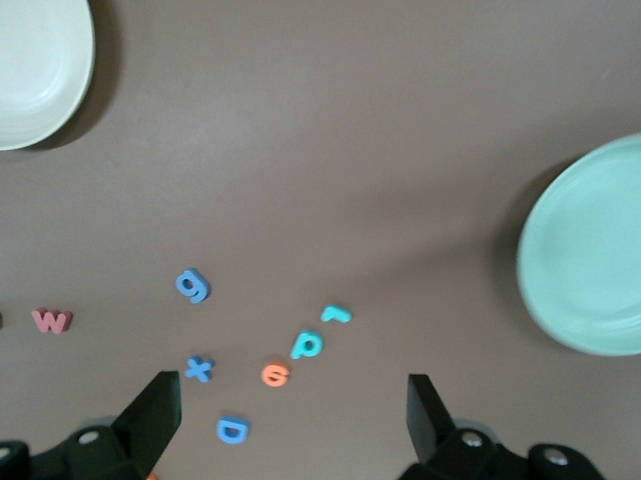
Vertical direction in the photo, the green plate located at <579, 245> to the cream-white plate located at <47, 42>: up.
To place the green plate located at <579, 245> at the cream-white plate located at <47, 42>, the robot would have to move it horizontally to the left in the image.
